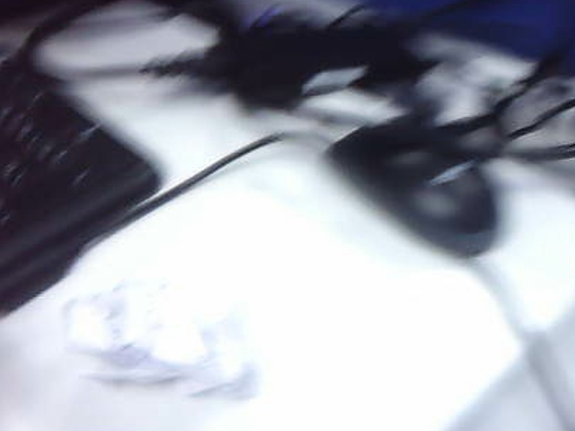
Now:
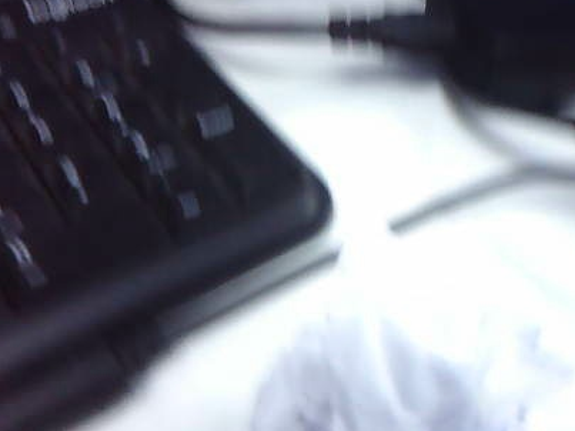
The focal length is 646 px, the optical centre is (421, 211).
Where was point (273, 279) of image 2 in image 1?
[134, 210]
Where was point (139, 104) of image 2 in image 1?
[42, 128]
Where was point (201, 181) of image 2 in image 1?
[86, 165]
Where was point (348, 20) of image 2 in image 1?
[162, 65]
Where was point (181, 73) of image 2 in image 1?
[63, 108]
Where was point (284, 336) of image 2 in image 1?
[144, 235]
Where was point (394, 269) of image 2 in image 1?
[201, 197]
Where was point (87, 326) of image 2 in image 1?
[39, 238]
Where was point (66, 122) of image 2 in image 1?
[1, 143]
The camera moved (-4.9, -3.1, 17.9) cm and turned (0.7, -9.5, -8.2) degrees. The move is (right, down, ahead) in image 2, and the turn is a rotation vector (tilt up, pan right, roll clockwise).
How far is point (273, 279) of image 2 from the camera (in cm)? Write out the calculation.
Same point in image 1: (134, 210)
Lens distortion: small
With the camera's turn undone = (134, 210) rotated by (-0.7, 9.5, 8.2) degrees = (257, 186)
Shift in y = 186 - 279 = -93 px
Pixels from centre = 186 - 211 = -25 px
Depth = (focal length * move down - pixels from centre * move ahead) / shift = (646 * (-3.1) - (-25) * 17.9) / (-93) = (-2002.6 - (-447.5)) / (-93) = -1555.1 / (-93) = 16.7 cm
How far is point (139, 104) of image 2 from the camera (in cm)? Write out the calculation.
Same point in image 1: (42, 128)
Lens distortion: small
With the camera's turn undone = (42, 128) rotated by (-0.7, 9.5, 8.2) degrees = (188, 100)
Shift in x = 188 - 139 = 49 px
Pixels from centre = 188 - 421 = -233 px
Depth = (focal length * move right - pixels from centre * move ahead) / shift = (646 * (-4.9) - (-233) * 17.9) / 49 = (-3165.4 - (-4170.7)) / 49 = 1005.3 / 49 = 20.5 cm
